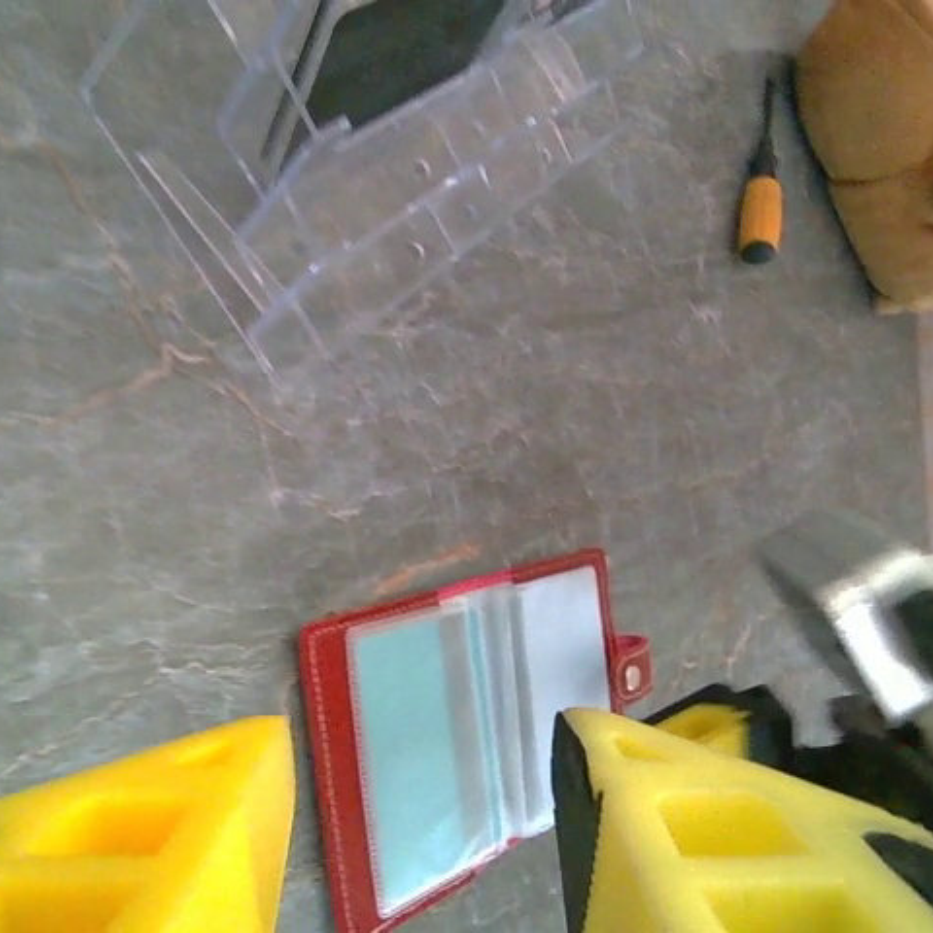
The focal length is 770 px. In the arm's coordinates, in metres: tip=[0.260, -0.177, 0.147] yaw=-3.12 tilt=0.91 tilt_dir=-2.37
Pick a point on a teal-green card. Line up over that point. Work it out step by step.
Teal-green card: pixel (414, 747)
Going straight down, the gripper lands at: (58, 656)
Error right in the picture ~ 0.112 m
Error up in the picture ~ -0.039 m
Picture right, in the arm's axes = (cos(yaw), sin(yaw)) = (cos(-3.12), sin(-3.12)) = (-1.000, -0.022)
Picture up, in the arm's axes = (-sin(yaw), cos(yaw)) = (0.022, -1.000)
Move = error right * picture right + error up * picture up = 0.112 * (-1.000, -0.022) + (-0.039) * (0.022, -1.000) = (-0.113, 0.037) m
Goal = tip + move = (0.260, -0.177) + (-0.113, 0.037) = (0.147, -0.140) m
Distance to move = sqrt((-0.113)**2 + 0.037**2) = 0.119 m
Lined up already (within 0.02 m)? 0.119 >= 0.02, so no
